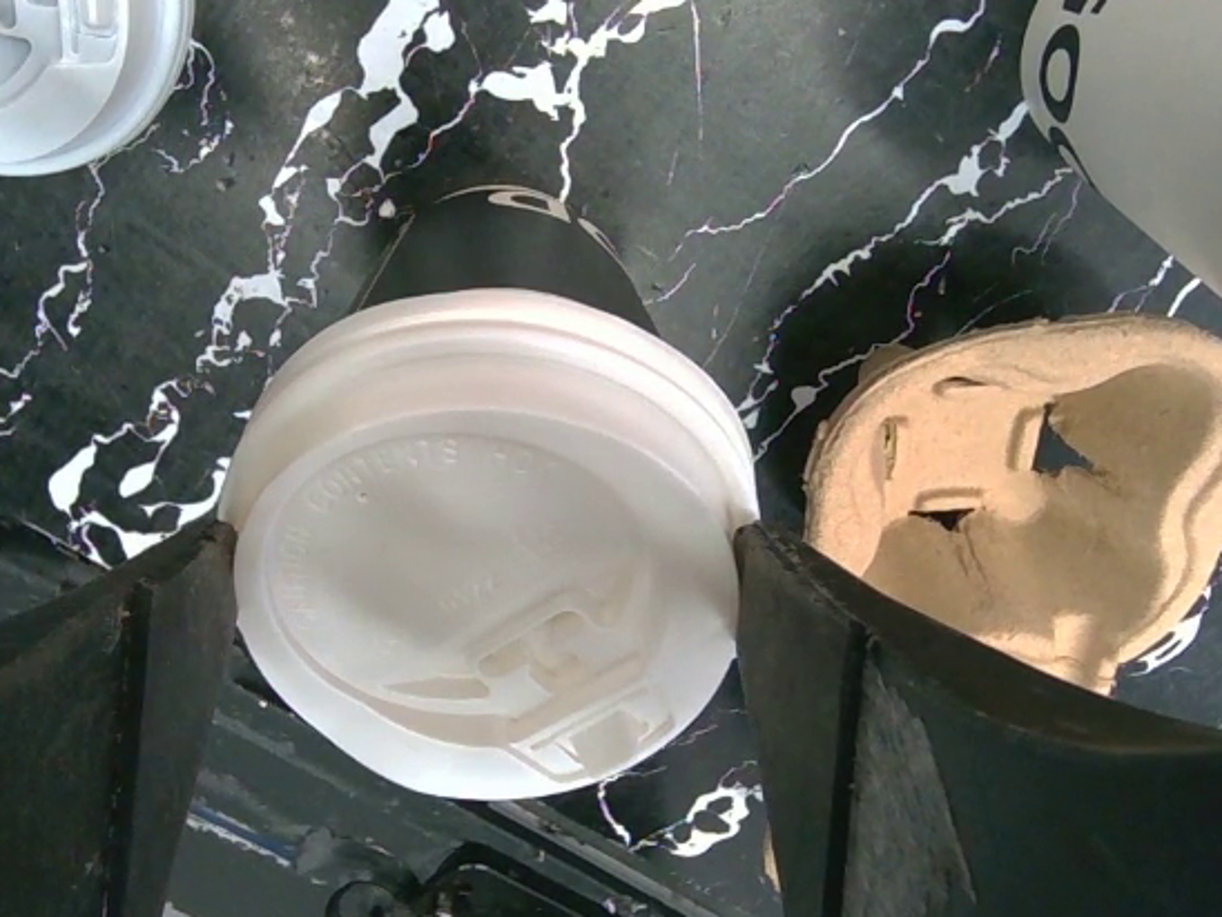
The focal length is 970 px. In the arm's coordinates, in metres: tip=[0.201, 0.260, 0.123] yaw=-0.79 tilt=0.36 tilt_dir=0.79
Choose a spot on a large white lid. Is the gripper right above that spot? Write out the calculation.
Large white lid: at (487, 498)
Spot straight below the gripper: (481, 539)
Offset right in the picture ≈ 0.002 m
Offset up in the picture ≈ 0.012 m
Picture right, in the arm's axes = (cos(yaw), sin(yaw)) = (cos(-0.79), sin(-0.79)) = (0.704, -0.710)
Picture up, in the arm's axes = (-sin(yaw), cos(yaw)) = (0.710, 0.704)
Move = offset right × picture right + offset up × picture up = 0.002 × (0.704, -0.710) + 0.012 × (0.710, 0.704) = (0.010, 0.007) m
New position = tip + move = (0.201, 0.260) + (0.010, 0.007) = (0.211, 0.267) m
Distance to move = √(0.010² + 0.007²) = 0.012 m
Lined up (within 0.02 m)? 0.012 < 0.02, so yes
